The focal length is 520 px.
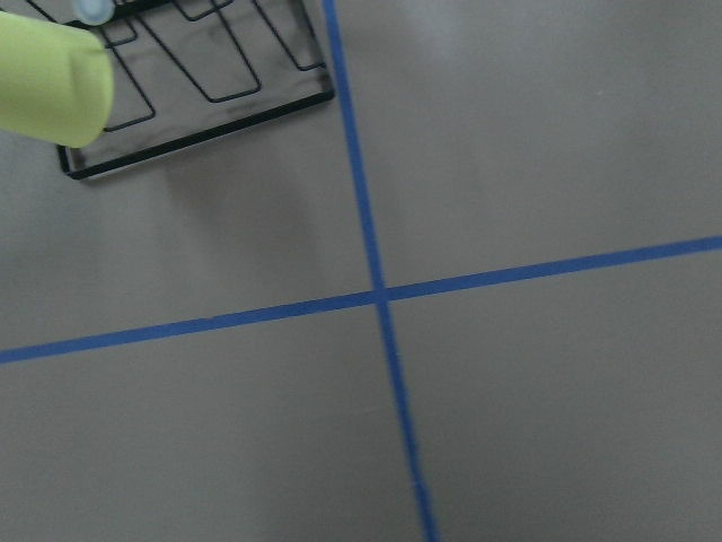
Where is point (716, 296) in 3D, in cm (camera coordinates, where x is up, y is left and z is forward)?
(-1.7, -26.3, 38.5)

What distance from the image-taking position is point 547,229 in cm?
40.0

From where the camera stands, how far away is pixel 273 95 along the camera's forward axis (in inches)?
16.68

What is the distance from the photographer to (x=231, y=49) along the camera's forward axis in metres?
0.43

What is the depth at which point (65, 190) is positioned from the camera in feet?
1.41

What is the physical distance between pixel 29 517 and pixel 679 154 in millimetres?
569

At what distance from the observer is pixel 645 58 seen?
1.358ft

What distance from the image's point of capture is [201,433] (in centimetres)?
39.6

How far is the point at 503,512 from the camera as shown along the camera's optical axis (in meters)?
0.38

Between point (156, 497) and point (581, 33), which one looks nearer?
point (156, 497)

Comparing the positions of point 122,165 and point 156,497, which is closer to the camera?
point 156,497

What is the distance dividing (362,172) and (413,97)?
7.4cm

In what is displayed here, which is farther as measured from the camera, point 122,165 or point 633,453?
point 122,165

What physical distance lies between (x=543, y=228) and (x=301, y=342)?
0.20 meters

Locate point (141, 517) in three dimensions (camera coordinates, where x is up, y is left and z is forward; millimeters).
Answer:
(-182, 164, 390)

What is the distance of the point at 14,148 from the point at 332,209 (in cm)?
27.4

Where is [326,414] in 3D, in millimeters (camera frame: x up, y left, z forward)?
(-106, 26, 392)

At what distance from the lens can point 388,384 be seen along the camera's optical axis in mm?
392

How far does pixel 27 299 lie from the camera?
0.42 meters

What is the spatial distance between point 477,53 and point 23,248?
0.40 m

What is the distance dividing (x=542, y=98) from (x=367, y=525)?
351mm
